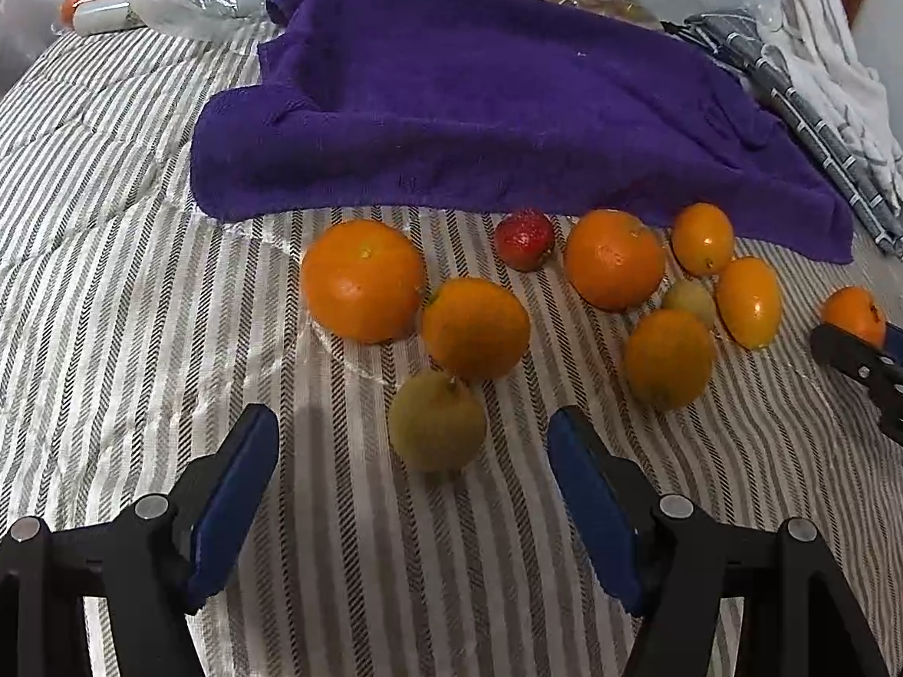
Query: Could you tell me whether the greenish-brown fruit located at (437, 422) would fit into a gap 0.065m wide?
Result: Yes
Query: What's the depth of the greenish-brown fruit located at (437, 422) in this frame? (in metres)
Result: 0.116
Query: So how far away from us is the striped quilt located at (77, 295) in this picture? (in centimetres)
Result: 14.5
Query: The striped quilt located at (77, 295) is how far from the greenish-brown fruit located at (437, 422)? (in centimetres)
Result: 13.9
